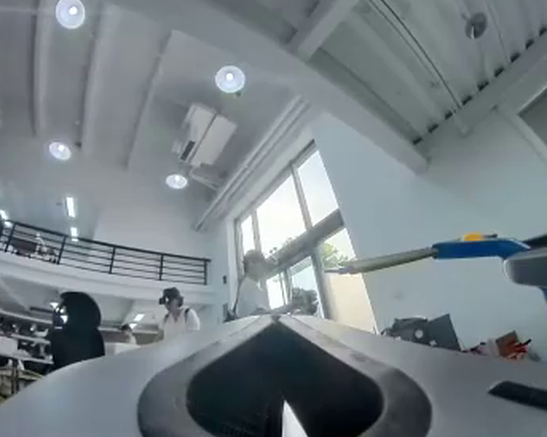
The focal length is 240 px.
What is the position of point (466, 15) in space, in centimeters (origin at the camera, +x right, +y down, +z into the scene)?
(156.5, -161.1, 124.8)

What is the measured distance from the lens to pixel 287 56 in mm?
1523

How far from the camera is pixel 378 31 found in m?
1.647

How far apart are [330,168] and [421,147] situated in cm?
174.9

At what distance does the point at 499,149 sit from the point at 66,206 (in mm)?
9837

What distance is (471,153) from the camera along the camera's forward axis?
2.434 metres

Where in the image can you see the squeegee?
[464, 248]

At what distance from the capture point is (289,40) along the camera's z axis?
1.646 meters

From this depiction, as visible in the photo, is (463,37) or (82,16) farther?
(82,16)

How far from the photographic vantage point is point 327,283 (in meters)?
4.554

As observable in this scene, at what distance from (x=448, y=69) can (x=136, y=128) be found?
24.335 feet

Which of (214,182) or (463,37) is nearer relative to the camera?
(463,37)

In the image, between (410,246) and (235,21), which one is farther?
(410,246)

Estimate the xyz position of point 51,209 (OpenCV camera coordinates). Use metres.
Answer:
(-6.571, -0.146, 5.772)

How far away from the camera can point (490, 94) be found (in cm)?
216.3

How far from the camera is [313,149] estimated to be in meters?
5.666

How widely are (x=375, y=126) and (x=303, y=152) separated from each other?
149.57 inches

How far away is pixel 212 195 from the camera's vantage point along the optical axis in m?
8.722
